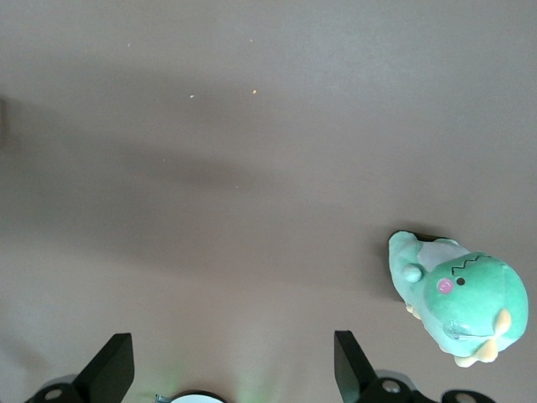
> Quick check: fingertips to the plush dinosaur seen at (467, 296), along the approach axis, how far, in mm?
193 mm
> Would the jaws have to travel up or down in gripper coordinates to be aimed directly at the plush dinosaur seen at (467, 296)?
down
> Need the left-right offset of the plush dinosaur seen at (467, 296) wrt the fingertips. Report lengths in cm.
right: 23.9 cm
